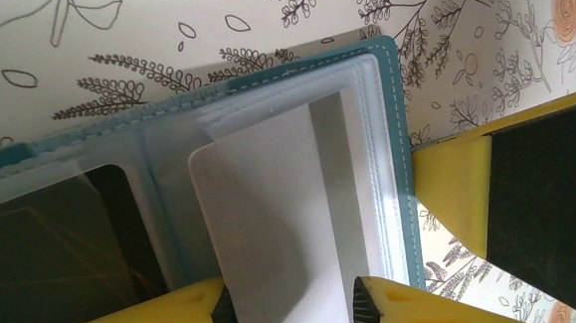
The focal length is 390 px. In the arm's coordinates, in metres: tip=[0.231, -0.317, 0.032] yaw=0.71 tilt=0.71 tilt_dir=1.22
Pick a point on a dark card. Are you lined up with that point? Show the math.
Dark card: at (68, 251)
Spot straight below the gripper: (278, 282)
Offset right in the image ≈ -0.045 m
Offset up in the image ≈ 0.018 m
Image right, in the arm's axes = (cos(yaw), sin(yaw)) = (cos(0.71), sin(0.71)) = (0.758, 0.652)
Image up, in the arm's axes = (-sin(yaw), cos(yaw)) = (-0.652, 0.758)
Move = offset right · image right + offset up · image up = -0.045 · (0.758, 0.652) + 0.018 · (-0.652, 0.758) = (-0.046, -0.016) m
New position = tip + move = (0.231, -0.317) + (-0.046, -0.016) = (0.185, -0.333) m
Length of the move = √((-0.046)² + (-0.016)²) = 0.049 m
Lined up (within 0.02 m)? 0.049 ≥ 0.02, so no
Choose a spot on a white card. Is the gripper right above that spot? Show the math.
White card: at (277, 212)
Spot straight below the gripper: (278, 282)
Offset right in the image ≈ 0.001 m
Offset up in the image ≈ 0.019 m
Image right, in the arm's axes = (cos(yaw), sin(yaw)) = (cos(0.71), sin(0.71)) = (0.758, 0.652)
Image up, in the arm's axes = (-sin(yaw), cos(yaw)) = (-0.652, 0.758)
Move = offset right · image right + offset up · image up = 0.001 · (0.758, 0.652) + 0.019 · (-0.652, 0.758) = (-0.012, 0.015) m
New position = tip + move = (0.231, -0.317) + (-0.012, 0.015) = (0.219, -0.302) m
Length of the move = √((-0.012)² + 0.015²) = 0.019 m
Lined up (within 0.02 m)? 0.019 < 0.02, so yes
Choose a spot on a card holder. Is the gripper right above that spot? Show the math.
Card holder: at (401, 162)
Spot straight below the gripper: (278, 282)
Offset right in the image ≈ 0.055 m
Offset up in the image ≈ 0.025 m
Image right, in the arm's axes = (cos(yaw), sin(yaw)) = (cos(0.71), sin(0.71)) = (0.758, 0.652)
Image up, in the arm's axes = (-sin(yaw), cos(yaw)) = (-0.652, 0.758)
Move = offset right · image right + offset up · image up = 0.055 · (0.758, 0.652) + 0.025 · (-0.652, 0.758) = (0.025, 0.055) m
New position = tip + move = (0.231, -0.317) + (0.025, 0.055) = (0.256, -0.262) m
Length of the move = √(0.025² + 0.055²) = 0.060 m
Lined up (within 0.02 m)? 0.060 ≥ 0.02, so no
